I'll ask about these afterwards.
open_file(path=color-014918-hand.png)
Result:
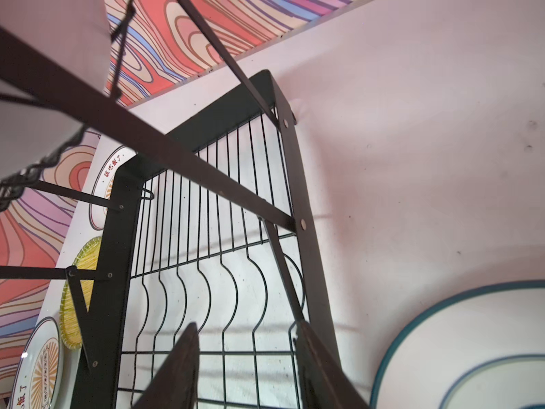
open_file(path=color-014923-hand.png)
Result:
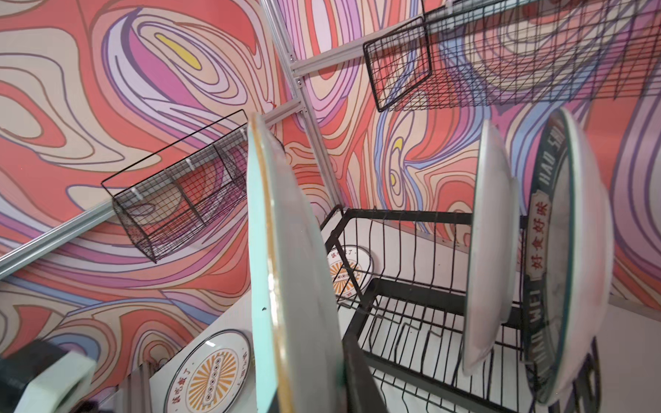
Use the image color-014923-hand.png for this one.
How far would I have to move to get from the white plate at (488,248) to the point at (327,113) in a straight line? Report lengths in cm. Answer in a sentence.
The 3D distance between the white plate at (488,248) and the point at (327,113) comes to 68.5 cm.
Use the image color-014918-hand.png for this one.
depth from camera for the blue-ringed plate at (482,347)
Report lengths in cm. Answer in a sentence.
Looking through the camera, the blue-ringed plate at (482,347) is about 16.2 cm away.
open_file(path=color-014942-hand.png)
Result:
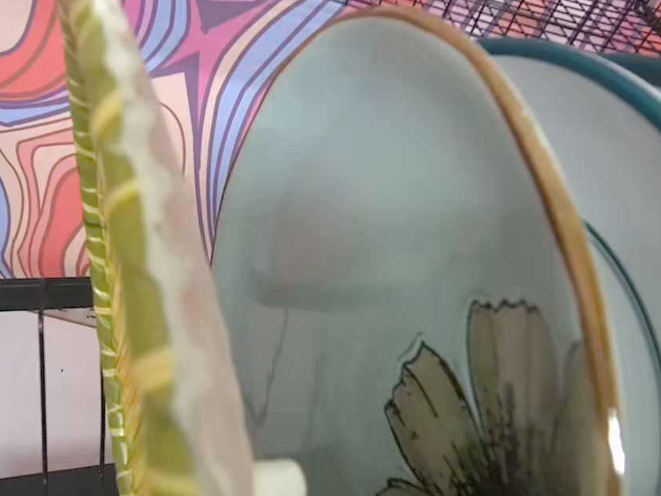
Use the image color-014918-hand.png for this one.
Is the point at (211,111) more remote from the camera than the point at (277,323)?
yep
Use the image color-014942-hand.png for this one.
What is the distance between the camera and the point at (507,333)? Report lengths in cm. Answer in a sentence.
In camera coordinates, the point at (507,333) has a depth of 10.5 cm.
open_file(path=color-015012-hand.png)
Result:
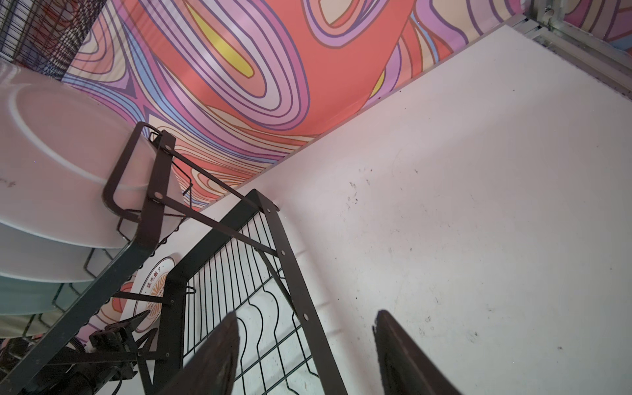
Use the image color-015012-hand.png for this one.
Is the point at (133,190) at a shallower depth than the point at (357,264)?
yep
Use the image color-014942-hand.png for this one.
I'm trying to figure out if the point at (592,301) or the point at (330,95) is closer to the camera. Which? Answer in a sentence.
Of the point at (592,301) and the point at (330,95), nearest the camera position is the point at (592,301).
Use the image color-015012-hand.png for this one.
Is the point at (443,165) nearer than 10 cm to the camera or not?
nope
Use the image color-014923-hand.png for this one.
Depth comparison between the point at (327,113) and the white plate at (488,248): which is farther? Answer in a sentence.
Of the pair the point at (327,113) and the white plate at (488,248), the one farther out is the point at (327,113).
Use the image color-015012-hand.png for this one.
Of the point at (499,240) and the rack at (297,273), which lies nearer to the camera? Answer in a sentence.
Of the point at (499,240) and the rack at (297,273), the one in front from the camera's view is the point at (499,240).
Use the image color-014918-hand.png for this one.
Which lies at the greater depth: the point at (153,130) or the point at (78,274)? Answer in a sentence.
Of the point at (153,130) and the point at (78,274), the more remote from the camera is the point at (78,274).
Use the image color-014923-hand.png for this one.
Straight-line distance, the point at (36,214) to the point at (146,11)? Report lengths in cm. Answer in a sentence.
The 3D distance between the point at (36,214) and the point at (146,11) comes to 45.2 cm.
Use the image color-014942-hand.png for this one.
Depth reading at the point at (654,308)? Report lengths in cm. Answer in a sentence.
The distance from the camera to the point at (654,308) is 13.0 cm.
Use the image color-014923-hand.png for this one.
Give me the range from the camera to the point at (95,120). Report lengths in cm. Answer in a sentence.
The range from the camera to the point at (95,120) is 49.8 cm.
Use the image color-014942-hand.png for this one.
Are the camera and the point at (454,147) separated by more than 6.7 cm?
yep
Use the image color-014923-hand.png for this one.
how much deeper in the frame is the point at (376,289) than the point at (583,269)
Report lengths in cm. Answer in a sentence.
The extra depth of the point at (376,289) over the point at (583,269) is 41.3 cm.
